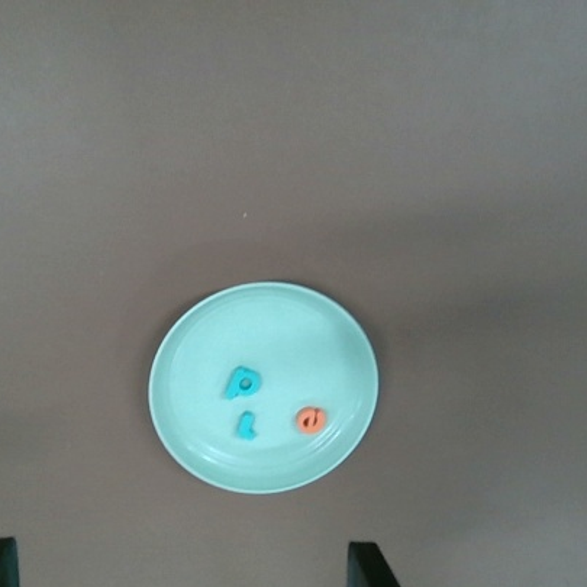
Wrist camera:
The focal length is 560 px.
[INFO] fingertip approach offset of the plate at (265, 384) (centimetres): 34
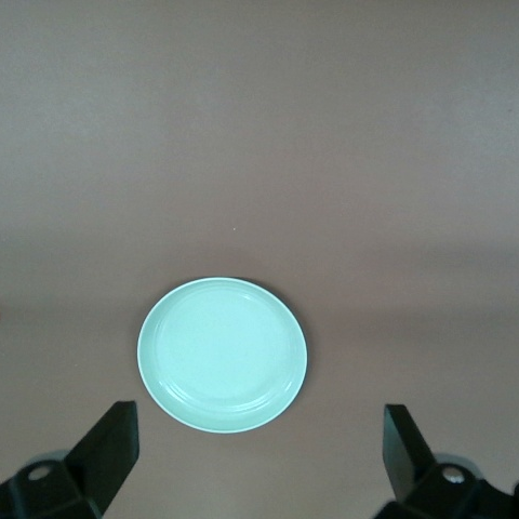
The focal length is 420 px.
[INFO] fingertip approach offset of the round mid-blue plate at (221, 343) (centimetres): 34
